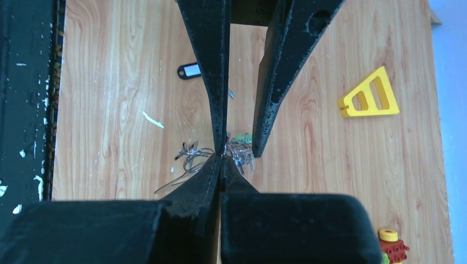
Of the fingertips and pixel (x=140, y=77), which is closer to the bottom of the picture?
The fingertips are closer to the bottom edge than pixel (x=140, y=77).

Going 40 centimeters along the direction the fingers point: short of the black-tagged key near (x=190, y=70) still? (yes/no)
no

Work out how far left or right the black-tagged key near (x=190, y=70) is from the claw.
For the black-tagged key near (x=190, y=70): 5.3 centimeters left.

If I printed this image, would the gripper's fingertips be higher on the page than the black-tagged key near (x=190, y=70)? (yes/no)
No.

